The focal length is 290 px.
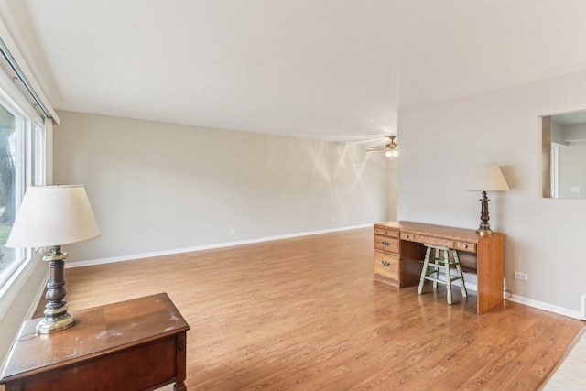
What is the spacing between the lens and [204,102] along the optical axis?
411cm

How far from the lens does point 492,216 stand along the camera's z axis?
3.51 meters

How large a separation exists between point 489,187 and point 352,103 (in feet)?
6.63

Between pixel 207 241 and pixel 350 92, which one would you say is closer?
pixel 350 92

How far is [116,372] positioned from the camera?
1319 mm

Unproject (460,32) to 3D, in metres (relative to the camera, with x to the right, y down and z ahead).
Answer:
(1.25, -1.22, 2.19)

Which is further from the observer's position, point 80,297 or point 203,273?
point 203,273

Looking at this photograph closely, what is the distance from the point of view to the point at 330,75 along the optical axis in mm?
3113

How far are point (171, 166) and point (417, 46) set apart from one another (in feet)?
15.2

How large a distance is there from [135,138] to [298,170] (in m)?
3.64

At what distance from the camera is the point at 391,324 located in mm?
2770

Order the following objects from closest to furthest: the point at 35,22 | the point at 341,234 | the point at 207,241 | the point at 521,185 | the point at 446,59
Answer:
the point at 35,22 → the point at 446,59 → the point at 521,185 → the point at 207,241 → the point at 341,234

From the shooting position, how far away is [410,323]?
2.79 meters

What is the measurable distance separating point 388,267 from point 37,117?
4.85 m

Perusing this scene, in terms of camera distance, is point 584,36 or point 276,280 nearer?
point 584,36

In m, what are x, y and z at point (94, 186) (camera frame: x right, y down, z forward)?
(-3.31, -0.15, 4.87)

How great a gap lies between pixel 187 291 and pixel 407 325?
2.58 meters

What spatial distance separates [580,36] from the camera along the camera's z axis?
7.34 ft

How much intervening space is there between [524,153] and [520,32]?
5.16 ft

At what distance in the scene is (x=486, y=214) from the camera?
3324mm

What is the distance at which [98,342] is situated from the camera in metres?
1.33

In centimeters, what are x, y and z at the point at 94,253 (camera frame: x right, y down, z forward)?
(-332, 96, 488)

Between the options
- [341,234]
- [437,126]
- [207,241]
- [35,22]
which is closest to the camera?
[35,22]
